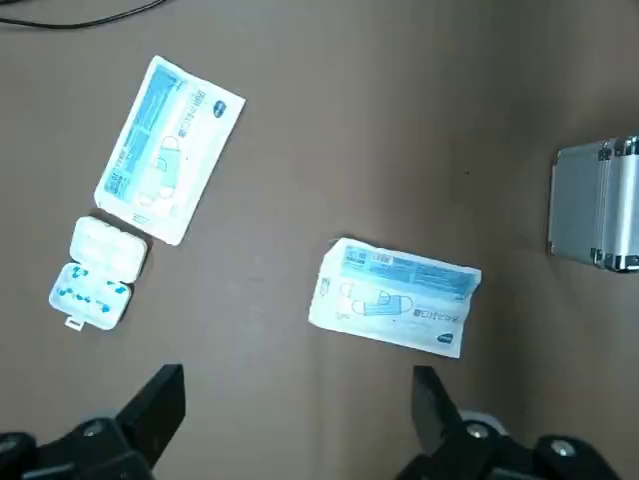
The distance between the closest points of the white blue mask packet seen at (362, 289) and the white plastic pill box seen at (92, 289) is 26.4 centimeters.
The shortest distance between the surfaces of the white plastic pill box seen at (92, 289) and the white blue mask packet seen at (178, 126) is 1.2 centimeters.
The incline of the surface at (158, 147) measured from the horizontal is 1 degree.
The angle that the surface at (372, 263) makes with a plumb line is 88 degrees.
